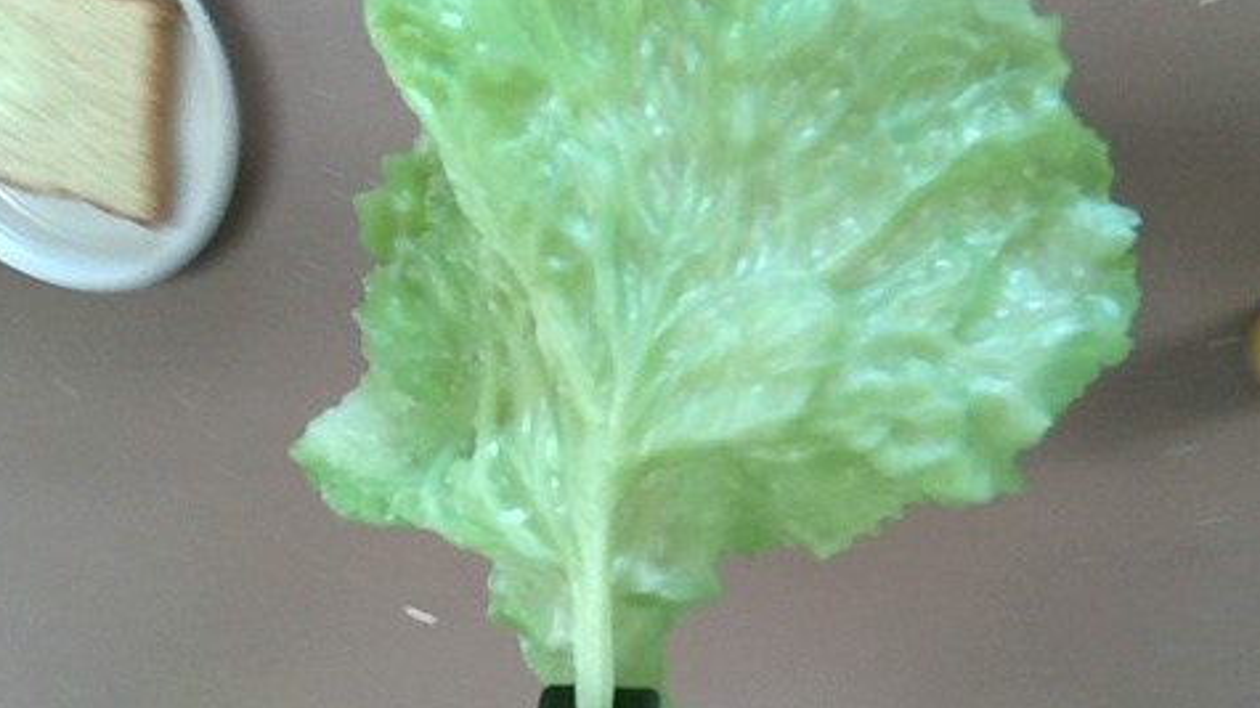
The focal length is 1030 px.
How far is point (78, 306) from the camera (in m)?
0.57
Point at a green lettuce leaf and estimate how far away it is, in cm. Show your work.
Location: (752, 242)
Endpoints: (361, 222), (1126, 328)
Size in pixels = sqrt((1126 - 361)^2 + (328 - 222)^2) = 772 px
Real size ≈ 10.8 cm
Distance = focal length * real size / size in pixels = 1030 * 10.8 / 772 = 14.4 cm
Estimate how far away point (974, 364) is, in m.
0.14
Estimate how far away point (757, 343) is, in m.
0.13
